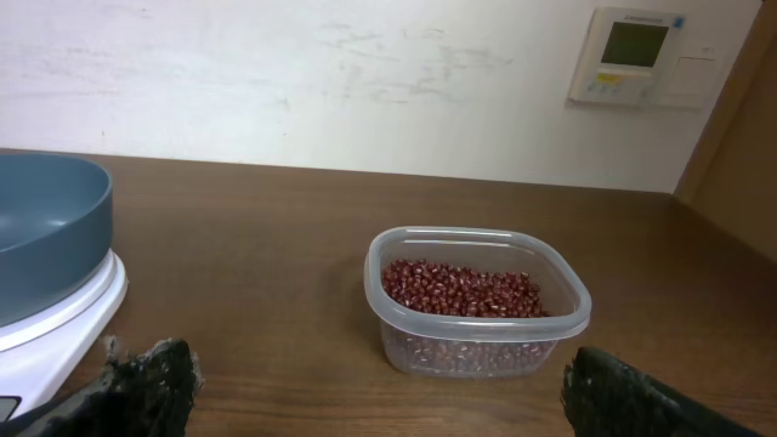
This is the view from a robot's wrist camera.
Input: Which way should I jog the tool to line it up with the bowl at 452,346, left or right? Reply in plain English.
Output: Relative to the end effector, the bowl at 452,346 falls on the right.
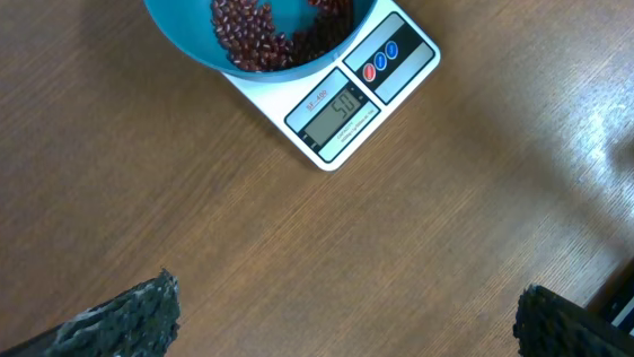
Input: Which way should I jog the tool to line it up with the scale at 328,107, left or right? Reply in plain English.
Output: Relative to the end effector, the scale at 328,107 falls on the left.
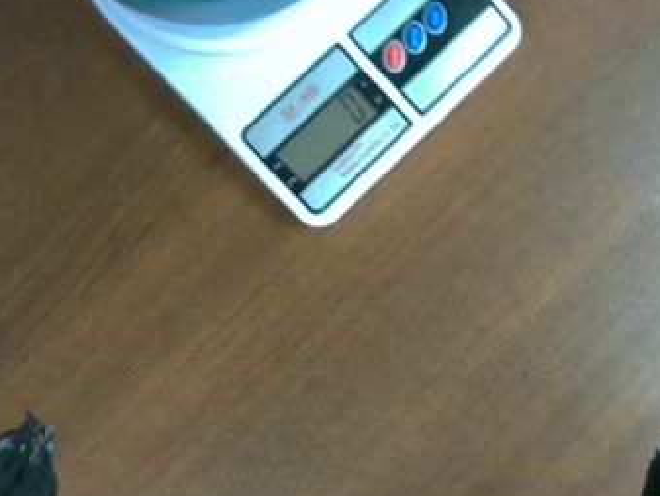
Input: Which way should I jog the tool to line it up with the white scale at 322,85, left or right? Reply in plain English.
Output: Relative to the end effector, the white scale at 322,85 falls on the left.
